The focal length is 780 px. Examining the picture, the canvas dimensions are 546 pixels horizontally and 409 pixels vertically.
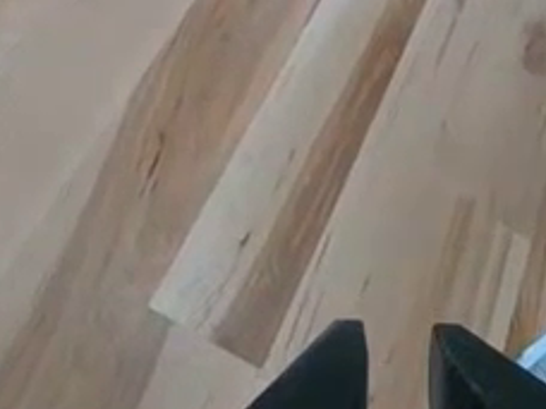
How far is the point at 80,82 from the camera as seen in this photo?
11.25 inches

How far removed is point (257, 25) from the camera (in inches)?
12.89

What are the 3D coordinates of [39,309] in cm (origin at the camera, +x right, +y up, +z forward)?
(-7.2, -3.3, 24.6)

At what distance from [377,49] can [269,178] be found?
9.1cm

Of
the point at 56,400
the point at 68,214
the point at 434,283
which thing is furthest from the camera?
the point at 434,283

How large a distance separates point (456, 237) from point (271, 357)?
101 mm

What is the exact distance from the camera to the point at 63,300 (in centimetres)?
25.0

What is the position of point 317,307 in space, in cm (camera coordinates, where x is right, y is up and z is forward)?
(1.7, -3.8, 28.2)

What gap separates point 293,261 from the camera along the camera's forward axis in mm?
286

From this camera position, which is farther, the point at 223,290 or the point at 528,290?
the point at 528,290

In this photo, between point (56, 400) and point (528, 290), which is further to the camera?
point (528, 290)

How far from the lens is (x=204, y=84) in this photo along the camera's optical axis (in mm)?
305

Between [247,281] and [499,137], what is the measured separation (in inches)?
5.85

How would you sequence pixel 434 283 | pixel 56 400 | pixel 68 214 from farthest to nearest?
1. pixel 434 283
2. pixel 68 214
3. pixel 56 400

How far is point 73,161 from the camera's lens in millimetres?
272

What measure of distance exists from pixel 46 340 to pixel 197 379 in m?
0.05

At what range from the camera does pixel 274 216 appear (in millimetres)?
291

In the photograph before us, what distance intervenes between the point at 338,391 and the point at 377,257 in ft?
0.73

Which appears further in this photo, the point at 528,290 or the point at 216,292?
the point at 528,290

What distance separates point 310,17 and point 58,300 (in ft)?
0.55

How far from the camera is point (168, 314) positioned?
0.855 ft

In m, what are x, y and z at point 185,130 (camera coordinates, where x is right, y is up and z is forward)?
(-0.032, 0.027, 0.294)

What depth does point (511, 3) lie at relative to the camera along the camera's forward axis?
397mm
